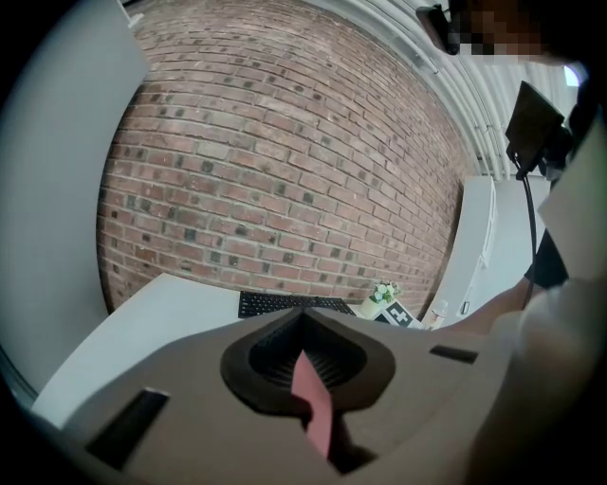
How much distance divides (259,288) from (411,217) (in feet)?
2.848

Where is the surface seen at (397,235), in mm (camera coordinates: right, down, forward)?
(525, -23, 687)

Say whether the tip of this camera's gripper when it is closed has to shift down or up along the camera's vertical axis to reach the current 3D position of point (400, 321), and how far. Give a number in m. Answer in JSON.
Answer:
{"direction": "down", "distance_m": 0.095}

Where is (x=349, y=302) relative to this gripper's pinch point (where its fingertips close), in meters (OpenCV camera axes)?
(0.243, 0.272, 0.571)

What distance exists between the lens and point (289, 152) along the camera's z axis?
452mm

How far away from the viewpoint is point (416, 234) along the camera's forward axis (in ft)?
2.431

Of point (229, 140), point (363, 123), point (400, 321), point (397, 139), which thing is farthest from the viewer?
point (397, 139)

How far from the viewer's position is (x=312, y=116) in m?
0.440

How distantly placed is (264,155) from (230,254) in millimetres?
358

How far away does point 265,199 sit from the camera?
0.467 meters

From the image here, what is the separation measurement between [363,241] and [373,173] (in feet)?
1.010

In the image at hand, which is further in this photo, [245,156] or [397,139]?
[397,139]

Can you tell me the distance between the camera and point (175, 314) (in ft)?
0.903

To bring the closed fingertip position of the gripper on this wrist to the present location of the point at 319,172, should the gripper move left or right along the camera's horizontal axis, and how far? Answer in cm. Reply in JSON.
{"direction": "right", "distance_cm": 6.0}

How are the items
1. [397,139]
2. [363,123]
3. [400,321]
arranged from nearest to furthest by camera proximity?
[400,321] < [363,123] < [397,139]

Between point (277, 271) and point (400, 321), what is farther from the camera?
point (277, 271)

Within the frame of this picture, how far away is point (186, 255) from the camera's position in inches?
16.72

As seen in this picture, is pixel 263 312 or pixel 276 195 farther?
pixel 276 195

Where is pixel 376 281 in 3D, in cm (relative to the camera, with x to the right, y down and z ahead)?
(40.9, 23.0, 70.8)

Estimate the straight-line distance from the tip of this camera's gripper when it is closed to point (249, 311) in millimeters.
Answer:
360

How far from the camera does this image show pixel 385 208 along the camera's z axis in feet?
2.042

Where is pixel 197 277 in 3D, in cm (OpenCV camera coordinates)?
(-37.7, 13.8, 45.0)

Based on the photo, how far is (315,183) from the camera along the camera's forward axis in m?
0.502

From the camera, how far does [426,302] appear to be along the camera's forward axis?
1.010m

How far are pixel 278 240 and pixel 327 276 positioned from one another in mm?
270

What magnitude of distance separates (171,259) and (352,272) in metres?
0.750

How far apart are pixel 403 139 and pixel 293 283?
92.6 cm
